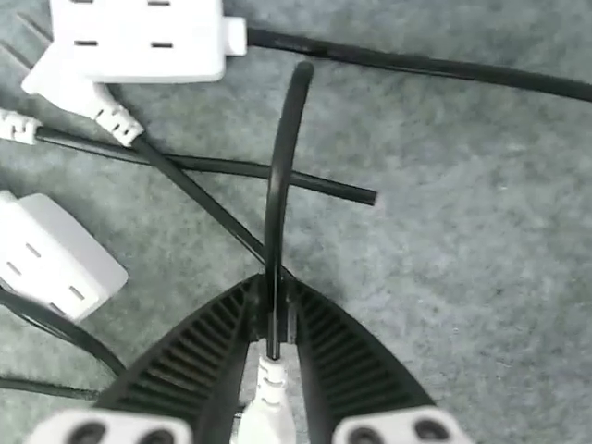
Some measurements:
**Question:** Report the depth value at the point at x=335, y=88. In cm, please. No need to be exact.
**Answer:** 15

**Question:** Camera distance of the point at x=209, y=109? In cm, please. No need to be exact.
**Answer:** 16

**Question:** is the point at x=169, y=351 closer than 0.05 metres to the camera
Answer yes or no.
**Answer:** No.

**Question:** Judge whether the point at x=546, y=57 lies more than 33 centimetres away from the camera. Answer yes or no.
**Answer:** No.

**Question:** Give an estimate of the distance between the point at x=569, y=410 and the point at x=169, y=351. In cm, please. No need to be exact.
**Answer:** 18

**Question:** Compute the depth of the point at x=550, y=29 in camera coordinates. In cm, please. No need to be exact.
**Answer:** 14

